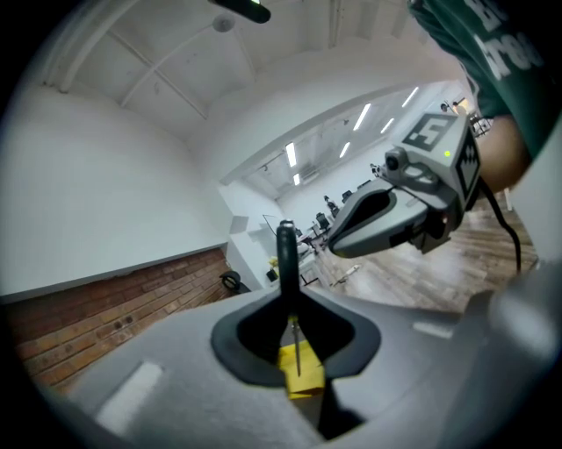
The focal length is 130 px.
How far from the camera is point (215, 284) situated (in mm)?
1068

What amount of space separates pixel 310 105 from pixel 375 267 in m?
2.52

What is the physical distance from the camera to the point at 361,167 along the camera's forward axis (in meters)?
5.35

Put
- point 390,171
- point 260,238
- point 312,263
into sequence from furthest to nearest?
point 260,238
point 312,263
point 390,171

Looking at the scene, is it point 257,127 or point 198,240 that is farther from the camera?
point 257,127

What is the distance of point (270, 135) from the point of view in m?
1.47

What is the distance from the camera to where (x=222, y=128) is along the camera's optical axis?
153.1cm

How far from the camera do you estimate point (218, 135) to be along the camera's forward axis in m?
1.54

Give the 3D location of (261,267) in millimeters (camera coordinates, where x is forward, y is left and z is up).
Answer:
(1629, 330, -573)

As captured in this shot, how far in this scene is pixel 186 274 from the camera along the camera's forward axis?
0.86 m

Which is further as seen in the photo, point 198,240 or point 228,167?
point 228,167

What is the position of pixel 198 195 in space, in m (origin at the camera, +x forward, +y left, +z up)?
(1.356, 1.036, 0.319)

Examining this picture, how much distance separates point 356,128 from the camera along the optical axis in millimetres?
3929

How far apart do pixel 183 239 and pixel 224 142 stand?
139.1 centimetres

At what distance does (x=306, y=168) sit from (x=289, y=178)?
87.0cm

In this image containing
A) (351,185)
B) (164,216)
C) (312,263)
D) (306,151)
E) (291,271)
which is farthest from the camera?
(351,185)

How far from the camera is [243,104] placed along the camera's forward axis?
1.48 m

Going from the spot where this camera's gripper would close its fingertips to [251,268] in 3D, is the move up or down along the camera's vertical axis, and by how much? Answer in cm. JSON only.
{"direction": "down", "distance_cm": 46.8}

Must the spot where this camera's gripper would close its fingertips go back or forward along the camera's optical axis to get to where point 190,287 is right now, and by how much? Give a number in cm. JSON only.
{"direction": "forward", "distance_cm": 71.9}

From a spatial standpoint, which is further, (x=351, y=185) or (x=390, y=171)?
(x=351, y=185)

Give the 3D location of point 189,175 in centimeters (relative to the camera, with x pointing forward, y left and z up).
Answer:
(135.5, 119.5, 57.2)

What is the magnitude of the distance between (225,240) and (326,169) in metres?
5.42

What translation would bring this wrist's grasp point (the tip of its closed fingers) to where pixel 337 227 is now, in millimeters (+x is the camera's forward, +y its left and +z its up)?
(42, -52, 47)

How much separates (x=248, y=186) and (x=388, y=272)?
3.80 meters

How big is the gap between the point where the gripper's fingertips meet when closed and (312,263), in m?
1.43

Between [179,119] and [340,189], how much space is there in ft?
19.00

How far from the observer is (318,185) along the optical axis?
5.63 m
